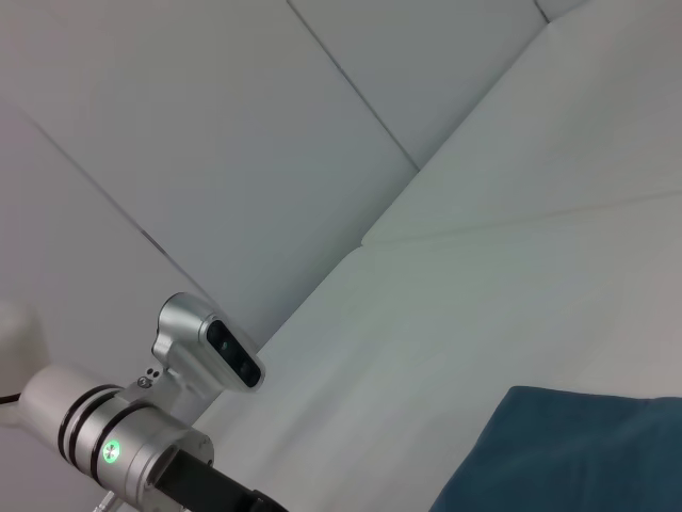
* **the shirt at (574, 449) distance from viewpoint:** 36.7 cm
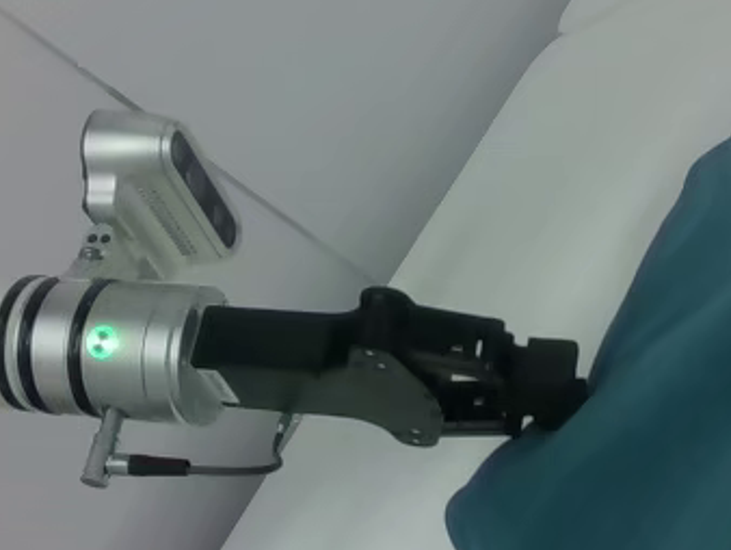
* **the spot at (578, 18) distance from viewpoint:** 90.1 cm
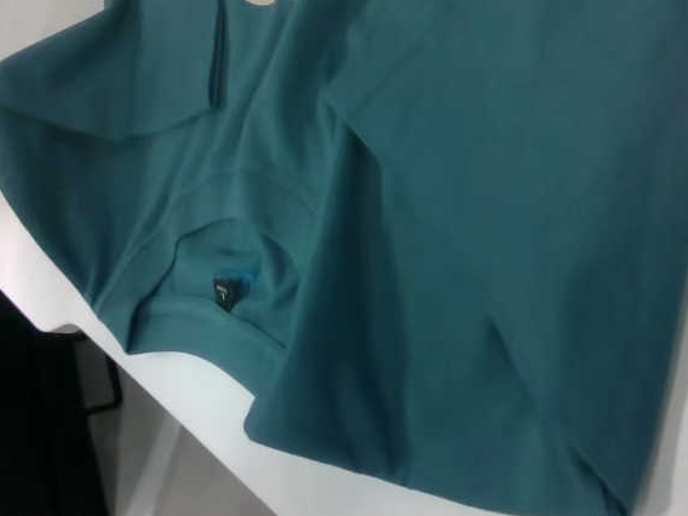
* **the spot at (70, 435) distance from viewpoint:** 80.9 cm
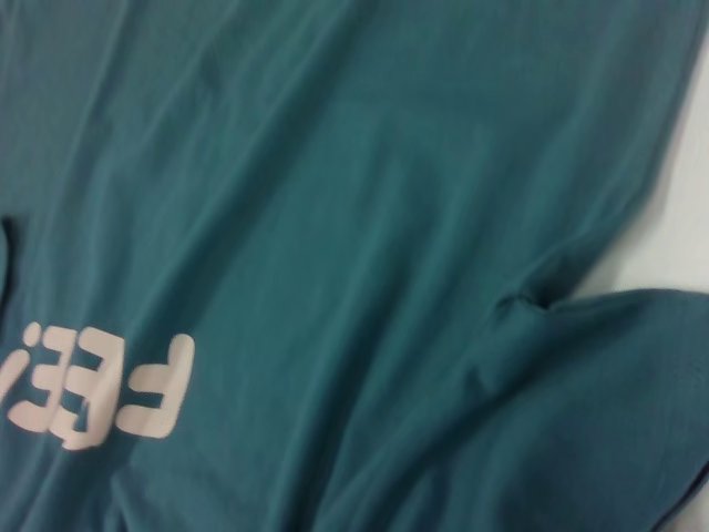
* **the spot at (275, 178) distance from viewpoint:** 30.5 cm
